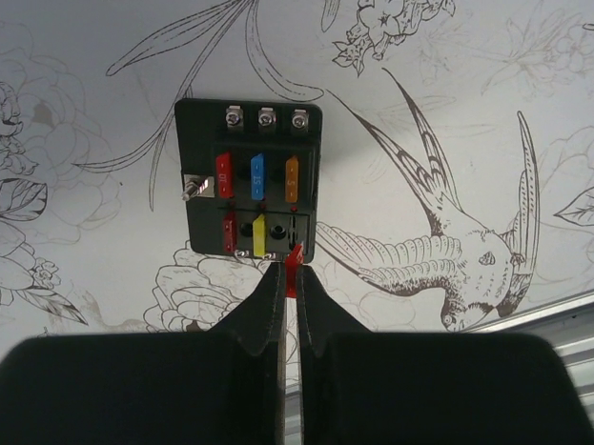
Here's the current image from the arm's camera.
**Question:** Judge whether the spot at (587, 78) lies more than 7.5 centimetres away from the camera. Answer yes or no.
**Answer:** Yes.

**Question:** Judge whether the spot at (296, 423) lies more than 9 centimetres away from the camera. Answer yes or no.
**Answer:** No.

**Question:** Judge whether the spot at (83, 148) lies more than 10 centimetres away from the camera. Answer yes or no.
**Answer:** Yes.

